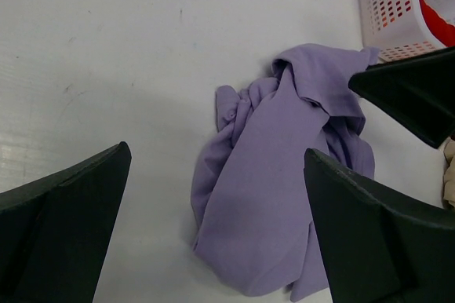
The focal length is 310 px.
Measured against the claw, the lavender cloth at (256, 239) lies right.
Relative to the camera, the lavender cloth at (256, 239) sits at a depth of 23.6 centimetres.
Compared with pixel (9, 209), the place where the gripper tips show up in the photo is higher.
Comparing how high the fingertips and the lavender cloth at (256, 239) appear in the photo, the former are higher.
